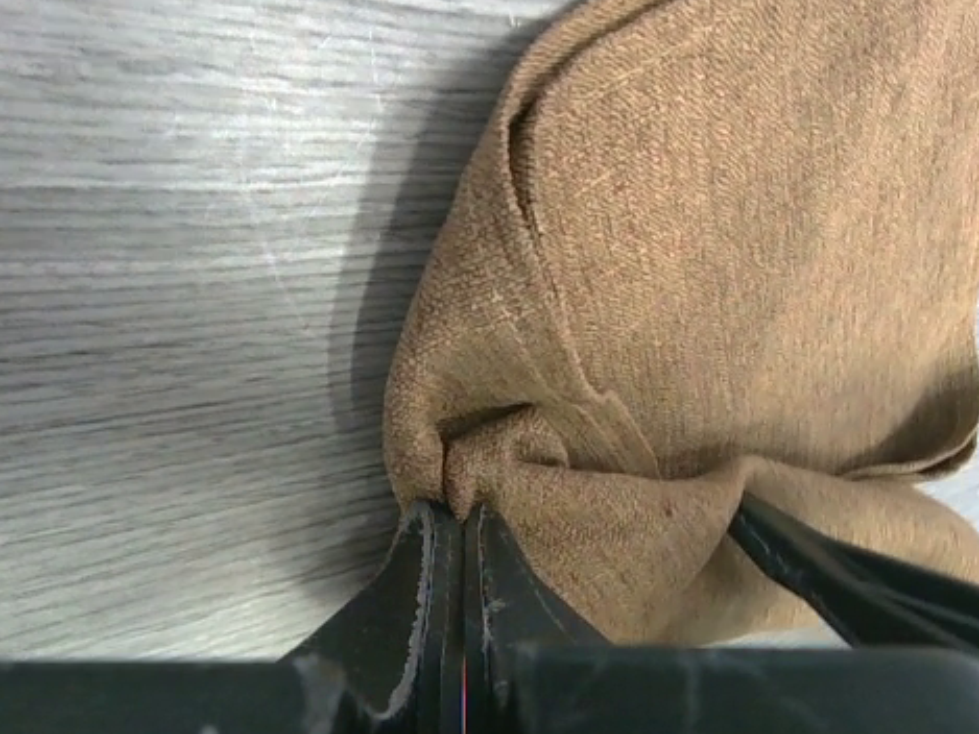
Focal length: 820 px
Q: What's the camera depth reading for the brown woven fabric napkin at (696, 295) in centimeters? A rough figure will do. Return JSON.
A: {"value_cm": 18}
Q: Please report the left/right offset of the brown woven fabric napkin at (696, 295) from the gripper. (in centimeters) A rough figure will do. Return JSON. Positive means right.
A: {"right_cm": 5}
